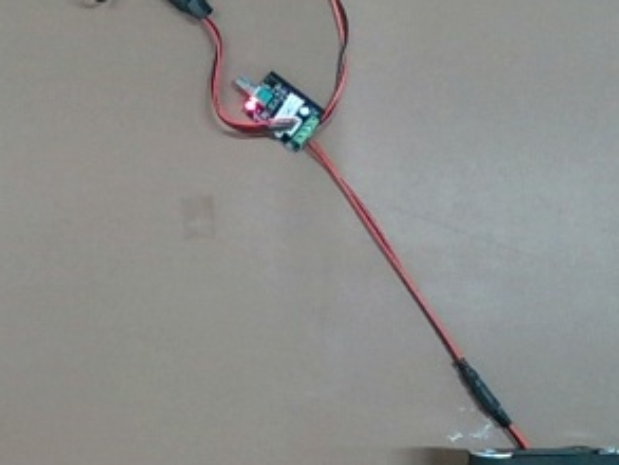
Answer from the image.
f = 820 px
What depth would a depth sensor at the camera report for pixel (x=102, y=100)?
58.0 cm.
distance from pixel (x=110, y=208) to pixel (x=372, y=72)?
21.1 cm.
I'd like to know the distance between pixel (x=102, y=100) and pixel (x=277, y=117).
12.4 cm.
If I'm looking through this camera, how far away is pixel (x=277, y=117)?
59.4 cm.
